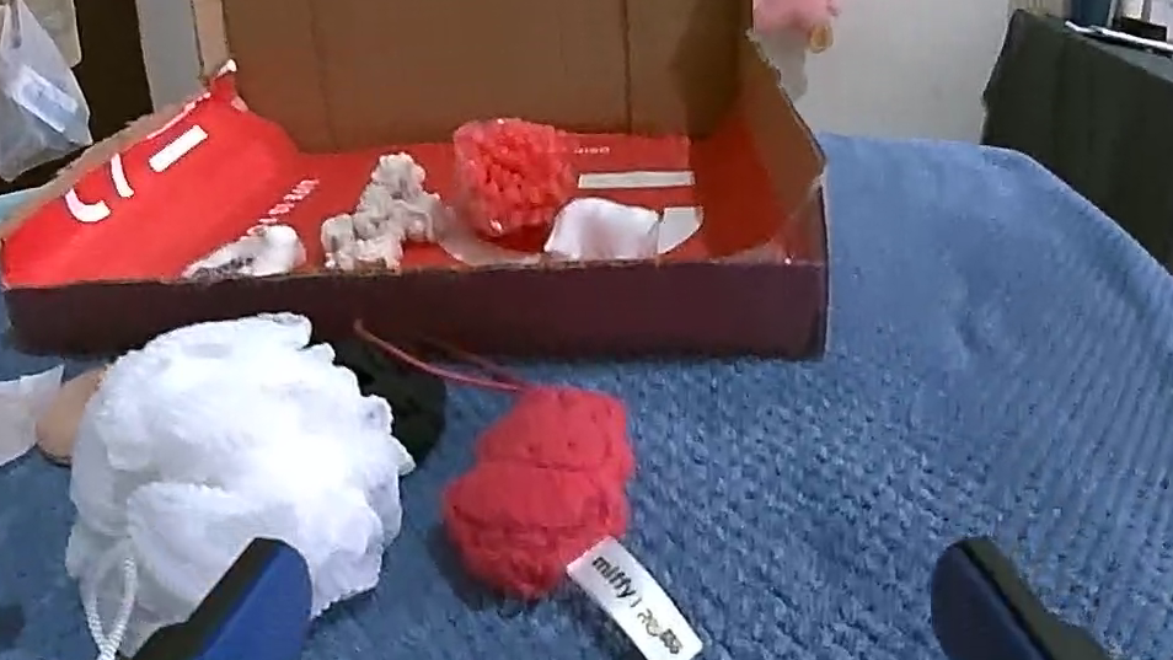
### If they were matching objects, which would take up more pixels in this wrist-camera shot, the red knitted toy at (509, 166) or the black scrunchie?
the black scrunchie

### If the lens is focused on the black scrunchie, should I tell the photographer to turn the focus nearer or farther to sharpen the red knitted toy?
farther

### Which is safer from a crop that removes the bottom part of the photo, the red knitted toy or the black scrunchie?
the red knitted toy

